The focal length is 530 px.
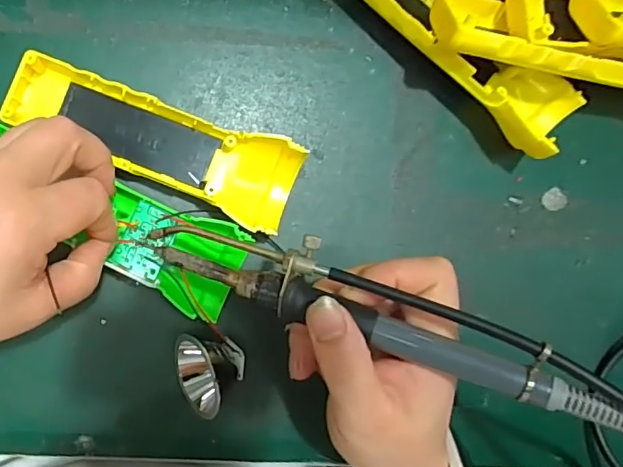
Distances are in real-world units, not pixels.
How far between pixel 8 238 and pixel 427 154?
0.236m

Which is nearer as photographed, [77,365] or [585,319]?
[77,365]

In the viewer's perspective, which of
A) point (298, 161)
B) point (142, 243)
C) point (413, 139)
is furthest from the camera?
point (413, 139)

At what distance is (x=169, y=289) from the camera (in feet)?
0.887

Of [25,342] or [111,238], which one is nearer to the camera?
[111,238]

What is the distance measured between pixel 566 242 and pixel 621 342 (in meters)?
0.064

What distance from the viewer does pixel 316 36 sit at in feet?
1.031

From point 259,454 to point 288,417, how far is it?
0.089ft

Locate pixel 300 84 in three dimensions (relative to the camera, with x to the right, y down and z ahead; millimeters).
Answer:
(-8, -87, 312)

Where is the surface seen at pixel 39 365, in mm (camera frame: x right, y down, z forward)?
(-153, 75, 276)

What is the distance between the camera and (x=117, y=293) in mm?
287

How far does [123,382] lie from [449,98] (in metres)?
0.251

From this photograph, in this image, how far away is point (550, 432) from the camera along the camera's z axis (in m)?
0.343

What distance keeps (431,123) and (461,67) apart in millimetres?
36

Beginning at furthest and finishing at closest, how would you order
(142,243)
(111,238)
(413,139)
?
(413,139)
(142,243)
(111,238)

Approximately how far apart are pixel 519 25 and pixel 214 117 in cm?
16.8

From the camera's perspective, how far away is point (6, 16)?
27.1 centimetres

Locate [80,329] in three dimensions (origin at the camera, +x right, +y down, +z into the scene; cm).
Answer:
(-13.1, 5.5, 28.2)

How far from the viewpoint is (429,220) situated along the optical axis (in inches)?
13.04

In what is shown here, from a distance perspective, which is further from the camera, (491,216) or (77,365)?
(491,216)

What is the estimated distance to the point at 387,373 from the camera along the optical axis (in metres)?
0.246

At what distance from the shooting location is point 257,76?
0.306 m

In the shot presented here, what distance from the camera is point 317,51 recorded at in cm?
31.4
